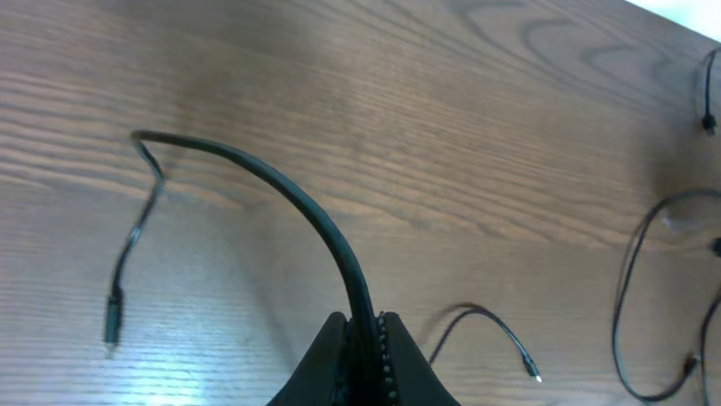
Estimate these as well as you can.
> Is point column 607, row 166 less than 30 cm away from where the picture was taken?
no
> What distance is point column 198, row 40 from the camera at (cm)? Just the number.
31.6
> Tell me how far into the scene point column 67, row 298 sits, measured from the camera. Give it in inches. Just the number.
10.7
